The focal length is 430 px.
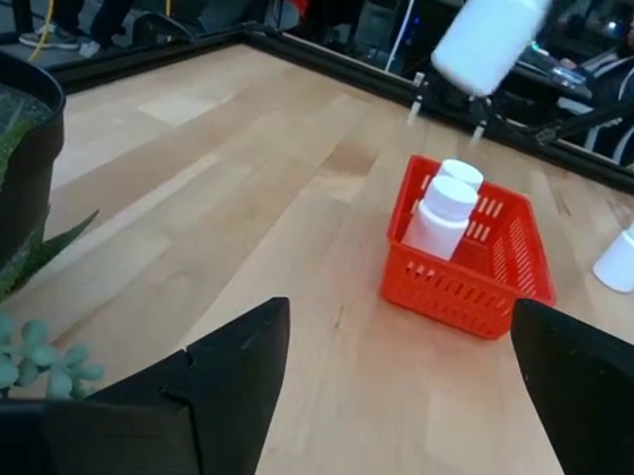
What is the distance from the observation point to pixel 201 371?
2.71 inches

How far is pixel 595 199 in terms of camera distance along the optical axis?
60.0cm

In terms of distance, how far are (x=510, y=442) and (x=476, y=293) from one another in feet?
0.30

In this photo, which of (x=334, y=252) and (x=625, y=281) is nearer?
(x=334, y=252)

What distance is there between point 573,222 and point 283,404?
0.46 meters

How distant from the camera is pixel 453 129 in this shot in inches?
26.88

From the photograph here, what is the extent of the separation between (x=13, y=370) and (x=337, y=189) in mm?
316

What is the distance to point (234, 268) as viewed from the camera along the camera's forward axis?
0.977 feet

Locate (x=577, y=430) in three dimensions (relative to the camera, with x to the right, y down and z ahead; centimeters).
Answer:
(4.8, 3.5, 7.4)

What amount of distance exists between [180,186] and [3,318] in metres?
0.22

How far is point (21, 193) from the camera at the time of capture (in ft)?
0.66

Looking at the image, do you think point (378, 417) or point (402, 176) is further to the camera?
point (402, 176)

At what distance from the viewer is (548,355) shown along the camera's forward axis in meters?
0.08

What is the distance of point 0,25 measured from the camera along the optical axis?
8.160ft

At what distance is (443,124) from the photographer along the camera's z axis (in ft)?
2.25

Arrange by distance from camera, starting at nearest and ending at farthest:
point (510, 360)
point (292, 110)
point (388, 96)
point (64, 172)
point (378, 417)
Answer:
point (378, 417), point (510, 360), point (64, 172), point (292, 110), point (388, 96)

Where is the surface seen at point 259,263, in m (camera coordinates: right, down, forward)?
(-0.040, 0.018, 0.309)

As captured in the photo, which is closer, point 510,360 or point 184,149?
point 510,360

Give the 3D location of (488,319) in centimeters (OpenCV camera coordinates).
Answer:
(11.8, 5.7, 28.4)

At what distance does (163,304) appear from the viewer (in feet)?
0.85

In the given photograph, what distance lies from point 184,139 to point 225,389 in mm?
387

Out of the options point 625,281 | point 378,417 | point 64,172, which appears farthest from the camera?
point 625,281

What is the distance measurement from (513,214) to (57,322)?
0.34m
